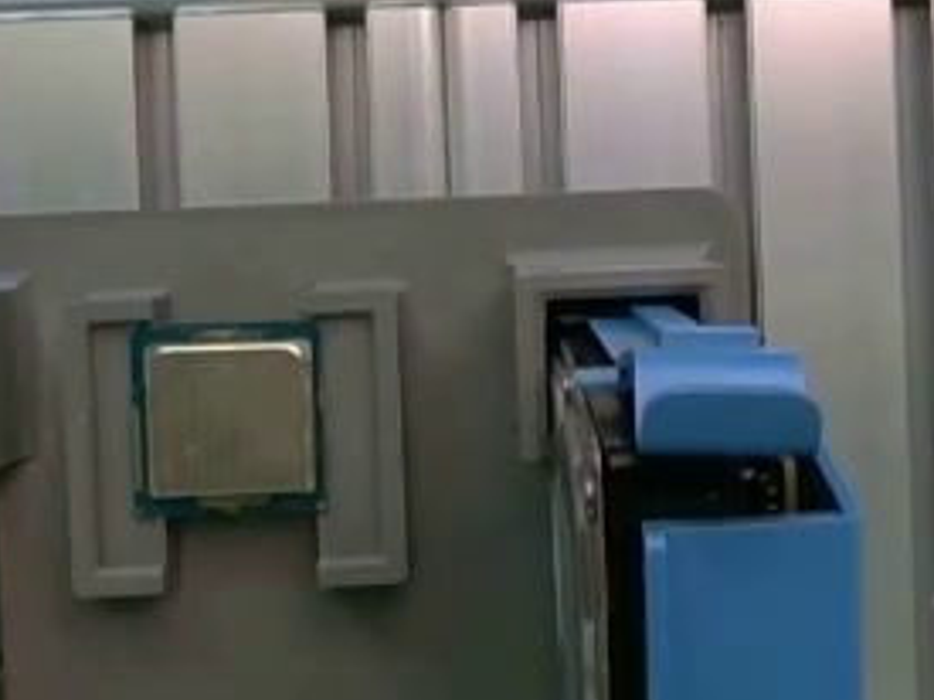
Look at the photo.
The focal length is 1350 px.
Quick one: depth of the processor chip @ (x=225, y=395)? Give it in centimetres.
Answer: 25.5
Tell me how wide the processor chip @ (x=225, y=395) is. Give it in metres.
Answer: 0.034
